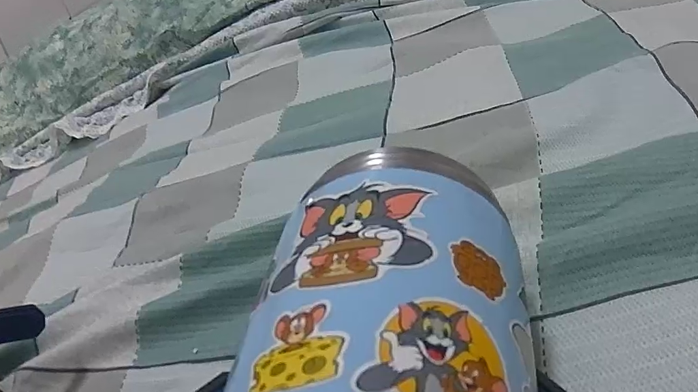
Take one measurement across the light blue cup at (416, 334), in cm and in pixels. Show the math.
True size: about 6.2 cm
Endpoints: (243, 341), (529, 331)
Size in the image = sqrt((529 - 243)^2 + (341 - 331)^2) = 286 px
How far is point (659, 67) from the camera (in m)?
0.285
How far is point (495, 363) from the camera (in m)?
0.095
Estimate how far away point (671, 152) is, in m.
0.219
